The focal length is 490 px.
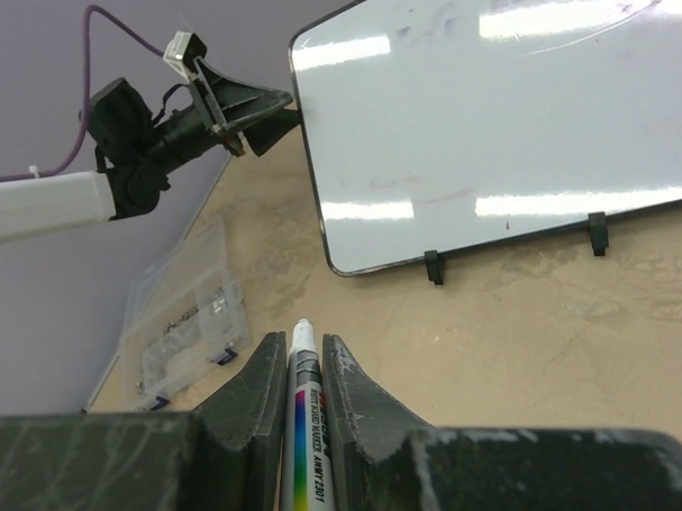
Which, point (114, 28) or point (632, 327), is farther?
point (114, 28)

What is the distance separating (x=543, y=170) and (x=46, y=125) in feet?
2.20

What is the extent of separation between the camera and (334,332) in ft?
1.82

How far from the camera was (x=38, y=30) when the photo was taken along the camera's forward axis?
675mm

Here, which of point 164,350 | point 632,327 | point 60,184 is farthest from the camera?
point 164,350

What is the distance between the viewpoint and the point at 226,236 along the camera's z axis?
764 millimetres

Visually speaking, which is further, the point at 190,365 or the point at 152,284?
the point at 152,284

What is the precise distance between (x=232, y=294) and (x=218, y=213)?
20.1 cm

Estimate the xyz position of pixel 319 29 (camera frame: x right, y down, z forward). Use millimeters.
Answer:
(-26, -259, 561)

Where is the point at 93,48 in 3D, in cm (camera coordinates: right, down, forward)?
(-38.7, -32.3, 73.9)

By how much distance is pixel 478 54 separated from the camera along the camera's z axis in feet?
1.59

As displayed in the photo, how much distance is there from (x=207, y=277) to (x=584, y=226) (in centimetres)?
49.6

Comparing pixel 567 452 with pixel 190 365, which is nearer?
pixel 567 452

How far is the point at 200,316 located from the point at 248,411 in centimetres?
60.7

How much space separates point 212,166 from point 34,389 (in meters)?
0.49

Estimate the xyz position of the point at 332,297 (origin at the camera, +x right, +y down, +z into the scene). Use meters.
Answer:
(-0.012, 0.050, 0.585)

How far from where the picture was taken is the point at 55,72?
696 millimetres

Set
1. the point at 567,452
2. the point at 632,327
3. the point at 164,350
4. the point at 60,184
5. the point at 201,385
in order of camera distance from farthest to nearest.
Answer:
1. the point at 164,350
2. the point at 201,385
3. the point at 60,184
4. the point at 632,327
5. the point at 567,452

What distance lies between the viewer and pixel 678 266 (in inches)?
16.31

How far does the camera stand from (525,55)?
0.46 metres

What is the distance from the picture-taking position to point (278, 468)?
91 millimetres

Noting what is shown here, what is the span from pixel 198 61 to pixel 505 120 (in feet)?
1.14

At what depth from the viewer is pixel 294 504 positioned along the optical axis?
0.08 m
